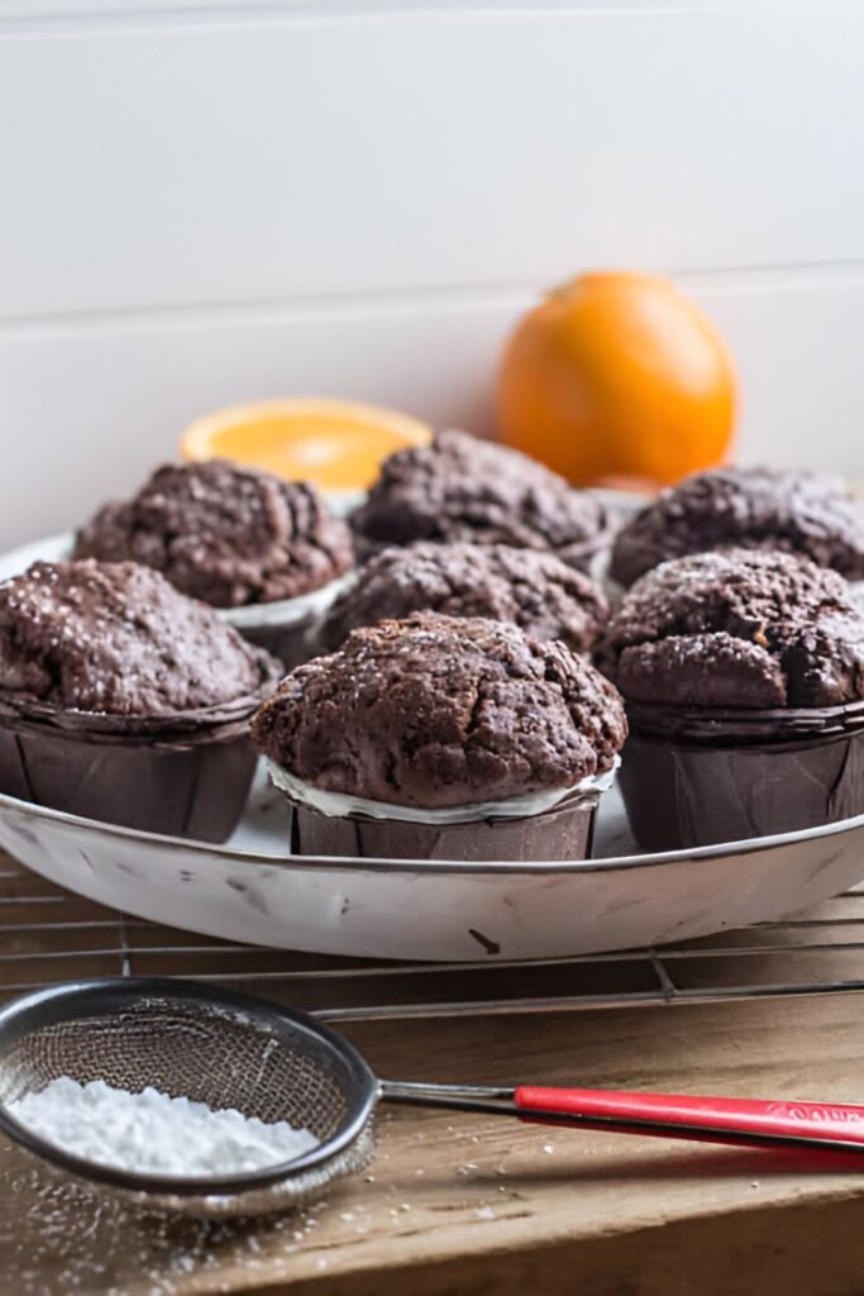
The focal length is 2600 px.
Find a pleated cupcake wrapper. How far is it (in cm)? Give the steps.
Pixel: (447, 824)
Endpoints: (291, 824), (592, 824)
Size in the image = 592 − 291 = 301 px
Real size ≈ 6.2 cm
Depth = focal length × real size ÷ size in the image = 2600 × 6.2 ÷ 301 = 53.6 cm
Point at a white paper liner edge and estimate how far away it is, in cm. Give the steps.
Pixel: (443, 813)
Endpoints: (280, 790), (611, 785)
Size in the image = √((611 − 280)² + (790 − 785)²) = 331 px
Real size ≈ 6.8 cm
Depth = focal length × real size ÷ size in the image = 2600 × 6.8 ÷ 331 = 53.4 cm
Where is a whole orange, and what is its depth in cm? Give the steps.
Pixel: (616, 382)
Endpoints: (502, 365), (734, 400)
Size in the image = √((734 − 502)² + (400 − 365)²) = 235 px
Real size ≈ 7.5 cm
Depth = focal length × real size ÷ size in the image = 2600 × 7.5 ÷ 235 = 83.0 cm
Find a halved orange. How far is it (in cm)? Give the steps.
Pixel: (308, 439)
Endpoints: (182, 437), (426, 439)
Size in the image = √((426 − 182)² + (439 − 437)²) = 244 px
Real size ≈ 7.9 cm
Depth = focal length × real size ÷ size in the image = 2600 × 7.9 ÷ 244 = 84.2 cm
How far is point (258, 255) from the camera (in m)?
0.868
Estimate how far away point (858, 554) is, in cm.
68.0
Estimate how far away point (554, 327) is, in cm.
83.8
